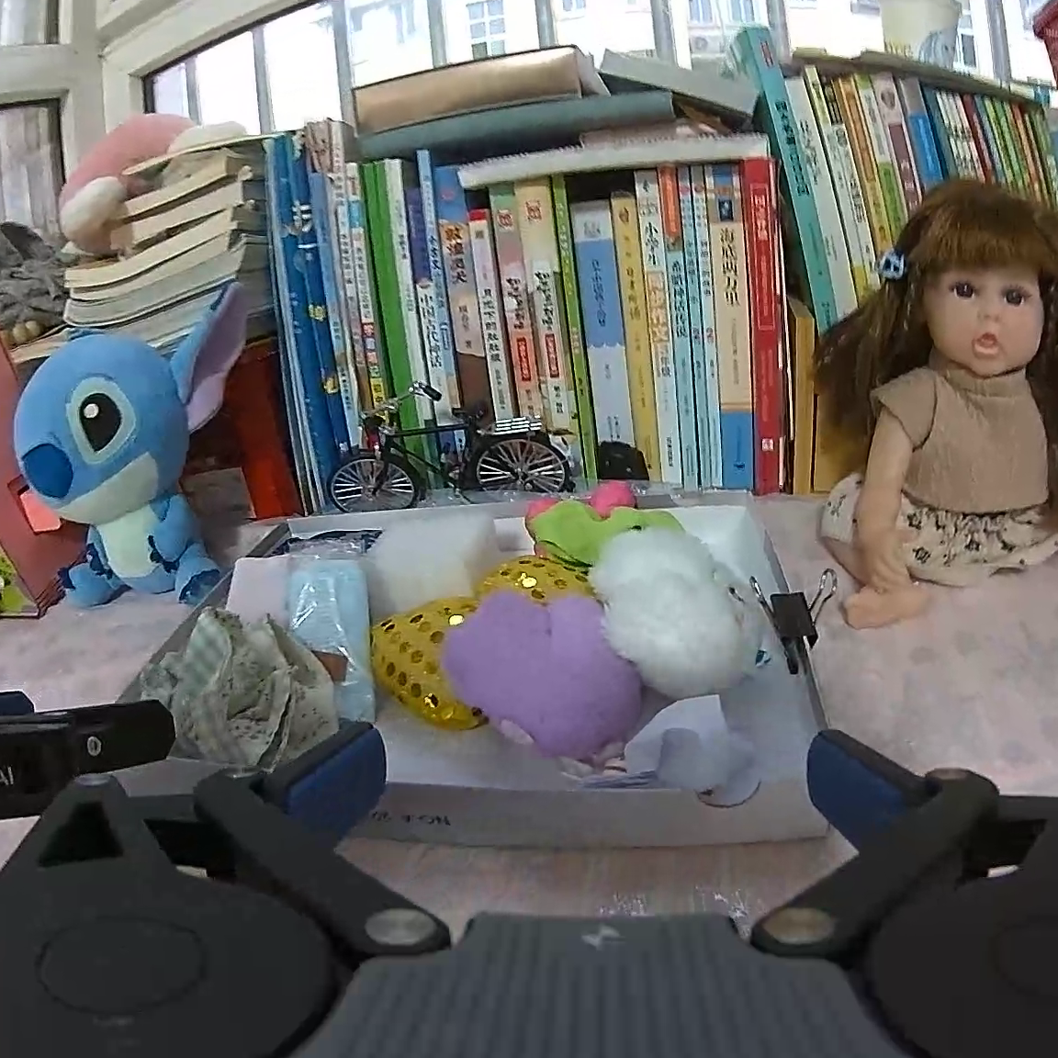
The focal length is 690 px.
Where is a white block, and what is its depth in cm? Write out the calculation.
Location: (431, 556)
Edges: (368, 575), (496, 542)
Size in pixels = √((496 − 368)² + (575 − 542)²) = 132 px
Actual size ≈ 6.7 cm
Depth = focal length × actual size / size in pixels = 690 × 6.7 / 132 = 35.0 cm
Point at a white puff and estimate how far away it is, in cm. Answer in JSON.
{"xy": [676, 611], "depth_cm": 25.9}
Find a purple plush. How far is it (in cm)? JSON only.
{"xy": [545, 670], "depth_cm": 25.0}
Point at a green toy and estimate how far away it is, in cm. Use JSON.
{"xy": [601, 533], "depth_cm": 31.8}
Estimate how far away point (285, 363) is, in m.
0.45
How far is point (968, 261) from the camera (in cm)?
28.5
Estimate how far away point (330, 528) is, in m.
0.43
